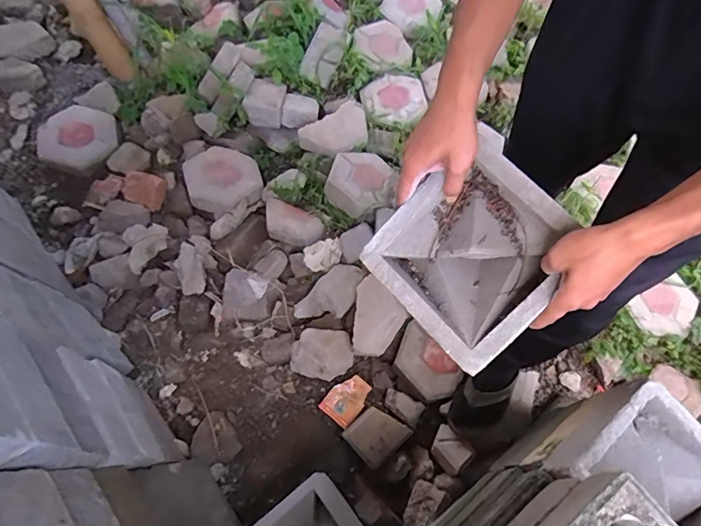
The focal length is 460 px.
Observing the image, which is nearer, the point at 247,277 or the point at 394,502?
the point at 394,502

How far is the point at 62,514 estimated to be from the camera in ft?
1.702

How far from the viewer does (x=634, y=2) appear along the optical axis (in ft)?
1.523

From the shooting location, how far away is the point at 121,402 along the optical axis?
824 mm

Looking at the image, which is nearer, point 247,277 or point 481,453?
point 481,453

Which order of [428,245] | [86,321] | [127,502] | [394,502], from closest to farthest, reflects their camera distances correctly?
1. [428,245]
2. [127,502]
3. [394,502]
4. [86,321]

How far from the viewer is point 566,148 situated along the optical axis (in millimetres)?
697

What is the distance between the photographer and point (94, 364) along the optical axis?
33.42 inches

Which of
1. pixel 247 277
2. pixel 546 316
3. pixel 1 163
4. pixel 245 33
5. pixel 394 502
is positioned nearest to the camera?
pixel 546 316

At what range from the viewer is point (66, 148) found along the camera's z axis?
4.552ft

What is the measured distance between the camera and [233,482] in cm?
99.2

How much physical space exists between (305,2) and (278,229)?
2.737ft

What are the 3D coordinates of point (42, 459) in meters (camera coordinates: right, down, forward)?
(-0.349, 0.227, 0.551)

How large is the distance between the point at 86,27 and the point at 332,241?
3.214 ft

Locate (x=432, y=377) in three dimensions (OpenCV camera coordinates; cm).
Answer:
(19.4, 26.8, 103.4)

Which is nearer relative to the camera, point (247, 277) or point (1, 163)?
point (247, 277)

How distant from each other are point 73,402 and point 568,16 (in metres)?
0.806

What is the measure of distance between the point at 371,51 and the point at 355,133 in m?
0.365

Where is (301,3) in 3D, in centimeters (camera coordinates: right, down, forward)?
(-14.7, -84.0, 160.2)

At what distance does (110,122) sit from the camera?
4.665 ft

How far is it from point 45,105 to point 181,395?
97.0 centimetres

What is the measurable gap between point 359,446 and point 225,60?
1.191 meters

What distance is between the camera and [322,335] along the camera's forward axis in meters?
1.078
